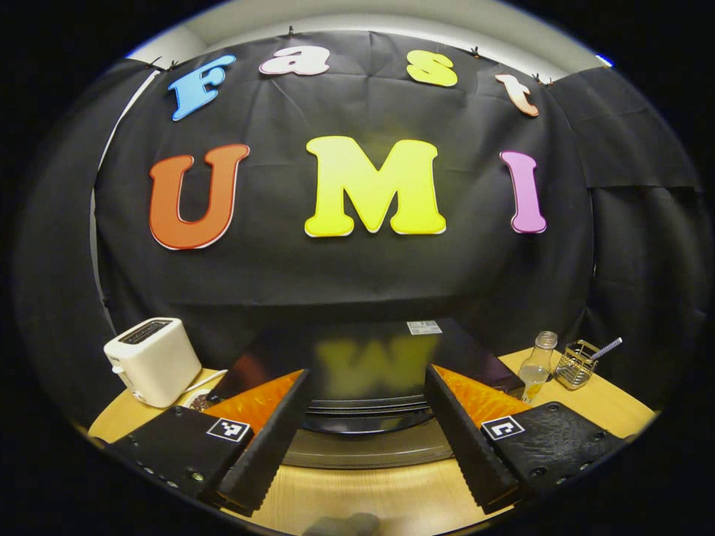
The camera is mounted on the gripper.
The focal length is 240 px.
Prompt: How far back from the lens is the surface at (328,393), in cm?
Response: Its depth is about 19 cm.

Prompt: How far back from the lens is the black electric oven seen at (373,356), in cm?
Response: Its depth is about 25 cm.

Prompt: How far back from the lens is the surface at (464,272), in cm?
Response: Its depth is about 55 cm.

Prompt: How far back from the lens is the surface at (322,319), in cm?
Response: Its depth is about 51 cm.

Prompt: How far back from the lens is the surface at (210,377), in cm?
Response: Its depth is about 41 cm.

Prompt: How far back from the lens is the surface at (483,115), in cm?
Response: Its depth is about 51 cm.

